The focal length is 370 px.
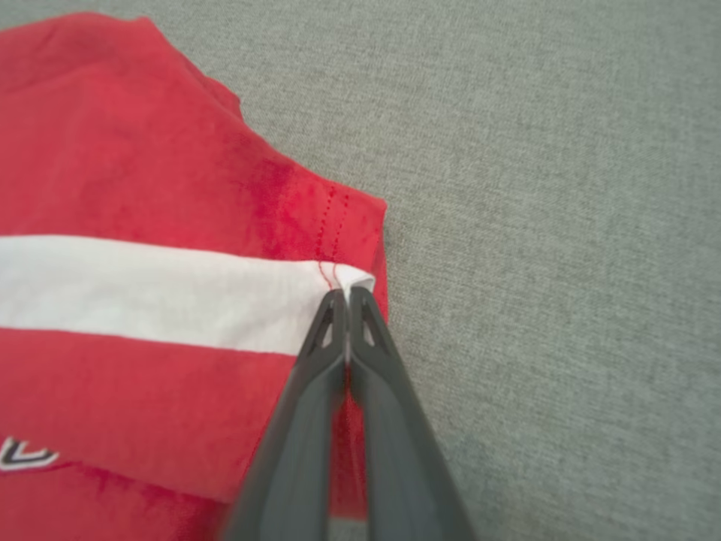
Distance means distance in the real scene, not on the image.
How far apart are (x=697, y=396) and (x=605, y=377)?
0.084ft

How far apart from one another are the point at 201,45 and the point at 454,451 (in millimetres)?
192

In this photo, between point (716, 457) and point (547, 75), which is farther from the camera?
point (547, 75)

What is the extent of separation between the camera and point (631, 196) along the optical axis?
5.01 inches

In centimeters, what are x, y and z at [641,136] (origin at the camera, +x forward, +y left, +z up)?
(13.5, -10.0, 4.8)

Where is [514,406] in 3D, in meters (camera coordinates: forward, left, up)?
(0.108, -0.044, -0.039)

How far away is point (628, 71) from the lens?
0.146m

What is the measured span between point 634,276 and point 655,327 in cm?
1.6

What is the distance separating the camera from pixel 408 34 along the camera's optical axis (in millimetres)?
156

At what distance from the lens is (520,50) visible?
0.151 metres

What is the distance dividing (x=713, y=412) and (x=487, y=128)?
110 mm

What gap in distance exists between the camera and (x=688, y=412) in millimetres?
106

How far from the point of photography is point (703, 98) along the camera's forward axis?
0.464ft

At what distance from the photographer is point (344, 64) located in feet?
0.498

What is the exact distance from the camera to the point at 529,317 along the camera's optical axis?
11.5 centimetres

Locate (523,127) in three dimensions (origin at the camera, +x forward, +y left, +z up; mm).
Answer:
(137, -59, 52)

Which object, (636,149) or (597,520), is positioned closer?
(597,520)

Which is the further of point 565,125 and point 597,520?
point 565,125

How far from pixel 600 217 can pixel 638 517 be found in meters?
0.086

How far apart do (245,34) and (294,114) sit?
0.055m

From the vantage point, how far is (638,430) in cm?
10.5
